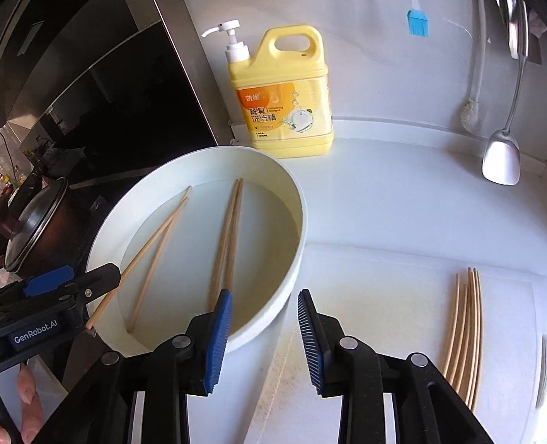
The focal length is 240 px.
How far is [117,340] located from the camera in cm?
18.6

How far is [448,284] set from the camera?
0.202 m

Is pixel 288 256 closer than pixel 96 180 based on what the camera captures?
Yes

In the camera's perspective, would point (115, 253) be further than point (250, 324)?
Yes

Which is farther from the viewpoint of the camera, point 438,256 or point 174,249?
point 174,249

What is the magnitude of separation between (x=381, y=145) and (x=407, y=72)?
0.480 ft

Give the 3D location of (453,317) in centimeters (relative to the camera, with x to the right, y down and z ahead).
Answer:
(18.8, 9.3, 17.9)

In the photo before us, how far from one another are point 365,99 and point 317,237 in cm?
26.4

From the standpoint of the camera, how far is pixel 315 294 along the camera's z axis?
0.767 ft

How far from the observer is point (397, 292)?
0.702 feet

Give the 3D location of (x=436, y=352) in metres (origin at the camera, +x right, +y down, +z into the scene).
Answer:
(0.161, 0.121, 0.164)

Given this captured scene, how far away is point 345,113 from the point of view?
38.4cm

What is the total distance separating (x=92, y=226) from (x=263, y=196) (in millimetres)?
284

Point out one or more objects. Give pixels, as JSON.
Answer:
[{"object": "white wall", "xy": [360, 38]}]

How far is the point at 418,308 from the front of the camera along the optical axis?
0.197m

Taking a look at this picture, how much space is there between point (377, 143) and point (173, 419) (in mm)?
449

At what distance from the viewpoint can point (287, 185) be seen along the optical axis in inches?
10.53

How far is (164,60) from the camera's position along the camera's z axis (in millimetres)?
276
